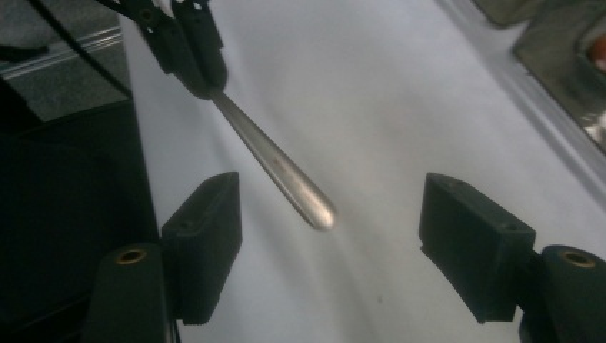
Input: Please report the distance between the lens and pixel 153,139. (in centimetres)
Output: 20.7 cm
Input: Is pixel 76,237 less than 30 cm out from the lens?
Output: yes
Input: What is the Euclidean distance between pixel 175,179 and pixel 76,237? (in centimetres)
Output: 7.7 cm
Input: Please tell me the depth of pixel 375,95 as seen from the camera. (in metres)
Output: 0.212 m
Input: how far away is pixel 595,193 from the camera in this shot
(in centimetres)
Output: 17.8 cm
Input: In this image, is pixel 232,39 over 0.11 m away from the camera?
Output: yes
